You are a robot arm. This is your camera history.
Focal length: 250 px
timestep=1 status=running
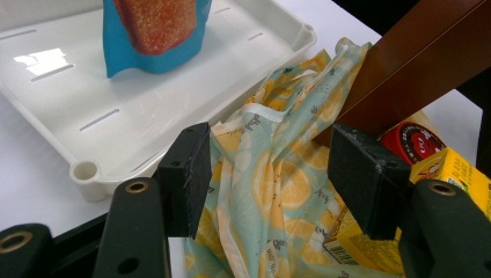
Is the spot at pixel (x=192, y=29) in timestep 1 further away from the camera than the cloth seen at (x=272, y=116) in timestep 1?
yes
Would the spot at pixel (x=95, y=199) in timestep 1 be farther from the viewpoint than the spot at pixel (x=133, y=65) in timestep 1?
no
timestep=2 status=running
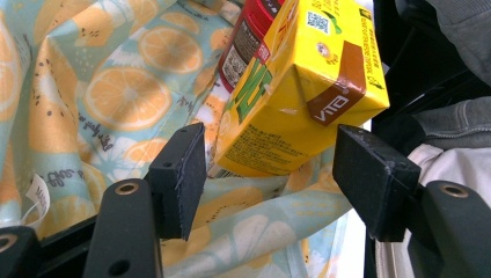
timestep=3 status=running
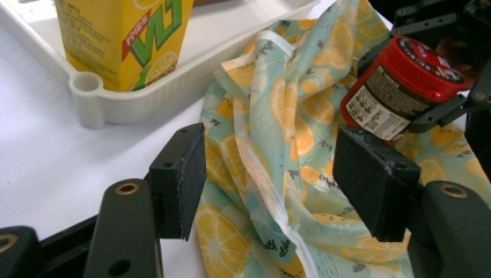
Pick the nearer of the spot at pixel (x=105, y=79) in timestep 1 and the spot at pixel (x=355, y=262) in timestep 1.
When the spot at pixel (x=105, y=79) in timestep 1 and the spot at pixel (x=355, y=262) in timestep 1 are compared by distance to the camera, the closer is the spot at pixel (x=355, y=262) in timestep 1.
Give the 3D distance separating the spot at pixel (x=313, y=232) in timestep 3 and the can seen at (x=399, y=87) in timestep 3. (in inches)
The actual distance between the spot at pixel (x=313, y=232) in timestep 3 and the can seen at (x=399, y=87) in timestep 3 is close to 5.6 in.
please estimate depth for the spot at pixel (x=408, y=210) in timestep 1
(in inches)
From the lens, the spot at pixel (x=408, y=210) in timestep 1 is about 2.6 in away.
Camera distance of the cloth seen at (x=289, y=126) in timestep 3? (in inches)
By my estimate, the cloth seen at (x=289, y=126) in timestep 3 is 5.5 in from the camera.
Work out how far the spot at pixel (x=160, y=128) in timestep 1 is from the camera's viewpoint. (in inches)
Looking through the camera, the spot at pixel (x=160, y=128) in timestep 1 is about 8.9 in away.
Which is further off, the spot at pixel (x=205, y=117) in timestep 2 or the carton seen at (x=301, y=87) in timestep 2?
Depth comparison of the spot at pixel (x=205, y=117) in timestep 2 and the carton seen at (x=301, y=87) in timestep 2: the farther is the spot at pixel (x=205, y=117) in timestep 2.
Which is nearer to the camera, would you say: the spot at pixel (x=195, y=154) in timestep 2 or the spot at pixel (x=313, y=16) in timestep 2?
Comparing the spot at pixel (x=195, y=154) in timestep 2 with the spot at pixel (x=313, y=16) in timestep 2, the nearer to the camera is the spot at pixel (x=195, y=154) in timestep 2.
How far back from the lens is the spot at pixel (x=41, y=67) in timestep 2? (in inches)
Seen from the camera, the spot at pixel (x=41, y=67) in timestep 2 lies at a depth of 4.0 in.
